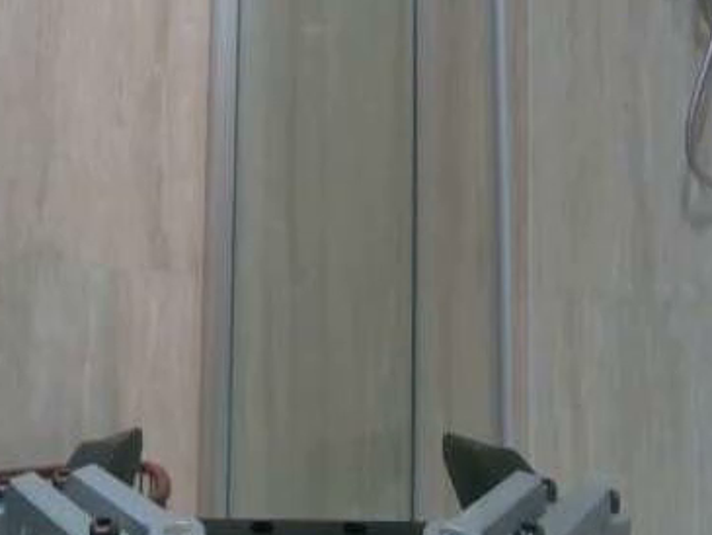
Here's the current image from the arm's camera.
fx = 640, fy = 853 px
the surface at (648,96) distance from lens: 1.39 m
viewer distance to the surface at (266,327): 0.88 m
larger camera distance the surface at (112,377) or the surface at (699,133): the surface at (699,133)
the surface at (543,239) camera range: 1.52 m
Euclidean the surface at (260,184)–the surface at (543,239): 0.84 m
